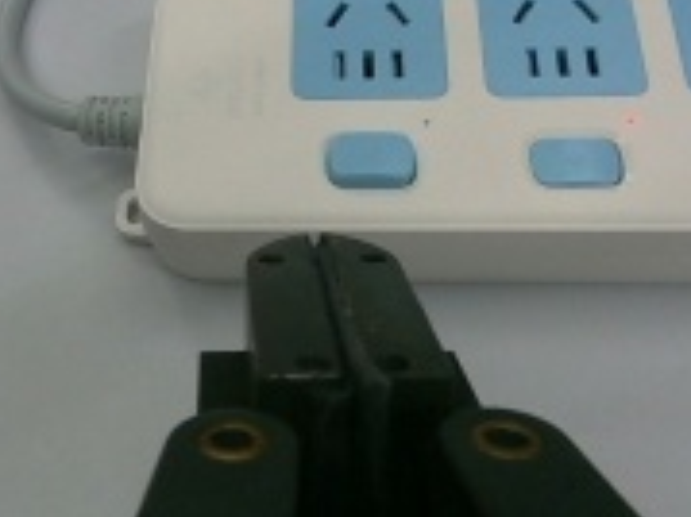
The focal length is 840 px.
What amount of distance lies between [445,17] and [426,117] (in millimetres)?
28

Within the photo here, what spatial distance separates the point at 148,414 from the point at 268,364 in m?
0.109

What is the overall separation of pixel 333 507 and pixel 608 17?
149 millimetres

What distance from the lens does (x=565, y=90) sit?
0.184 metres

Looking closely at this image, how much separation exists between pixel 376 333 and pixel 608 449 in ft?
0.366

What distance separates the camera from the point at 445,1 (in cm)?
19.4

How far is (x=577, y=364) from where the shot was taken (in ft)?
0.624

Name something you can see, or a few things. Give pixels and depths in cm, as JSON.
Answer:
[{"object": "white power strip", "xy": [550, 117], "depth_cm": 18.2}]

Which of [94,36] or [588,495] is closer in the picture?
[588,495]

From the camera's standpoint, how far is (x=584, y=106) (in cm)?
18.3

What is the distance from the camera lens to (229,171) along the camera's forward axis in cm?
17.5

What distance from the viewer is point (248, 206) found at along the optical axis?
0.172 m

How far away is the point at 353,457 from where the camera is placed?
0.264ft

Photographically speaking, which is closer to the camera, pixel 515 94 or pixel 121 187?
pixel 515 94

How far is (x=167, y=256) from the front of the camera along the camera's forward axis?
0.599ft

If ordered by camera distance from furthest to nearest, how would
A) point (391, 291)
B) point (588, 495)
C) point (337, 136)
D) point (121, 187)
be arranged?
point (121, 187)
point (337, 136)
point (391, 291)
point (588, 495)

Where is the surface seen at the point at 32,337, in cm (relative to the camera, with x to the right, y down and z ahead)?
(-7.3, 1.8, 18.8)

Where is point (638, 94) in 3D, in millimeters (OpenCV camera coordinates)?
(61, -35, 184)
